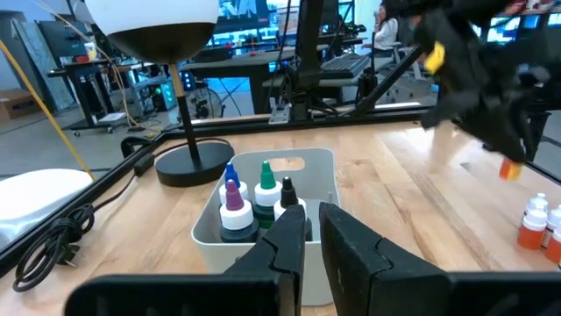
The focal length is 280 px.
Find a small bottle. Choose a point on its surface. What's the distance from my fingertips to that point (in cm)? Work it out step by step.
Where the fingertips would meet: pixel (309, 210), depth ≈ 11.0 cm
Small bottle: pixel (535, 223), depth ≈ 28.9 cm
Forward = object depth − fingertip depth = 28.9 − 11.0 = 17.9 cm
Right of the fingertips ≈ 25.0 cm
Down from the fingertips ≈ 4.5 cm
Distance = √(forward² + right² + down²) = √(17.9² + 25.0² + 4.5²) = 31.1 cm
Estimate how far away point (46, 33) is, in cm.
345.0
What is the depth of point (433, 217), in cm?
36.4
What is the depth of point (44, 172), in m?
1.22
